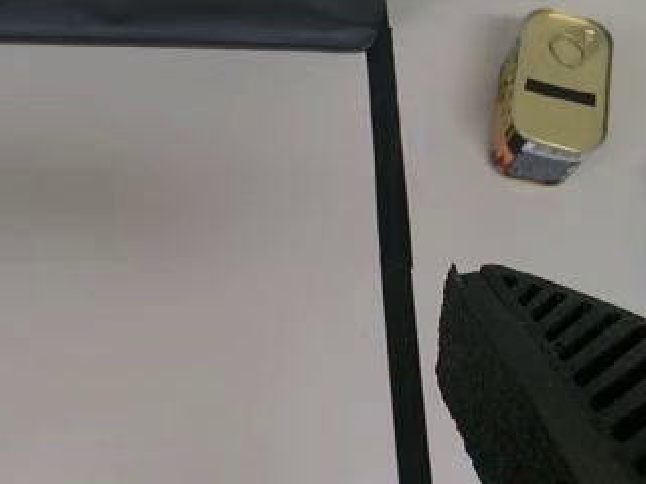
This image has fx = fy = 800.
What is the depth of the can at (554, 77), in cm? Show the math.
Actual size ≈ 10.9 cm
Endpoints: (545, 183), (560, 12)
Size in pixels = √((560 − 545)² + (183 − 12)²) = 172 px
Distance = focal length × actual size ÷ size in pixels = 800 × 10.9 ÷ 172 = 50.7 cm
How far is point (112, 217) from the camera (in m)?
0.482
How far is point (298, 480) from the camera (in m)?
0.421
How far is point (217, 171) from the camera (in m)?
0.497
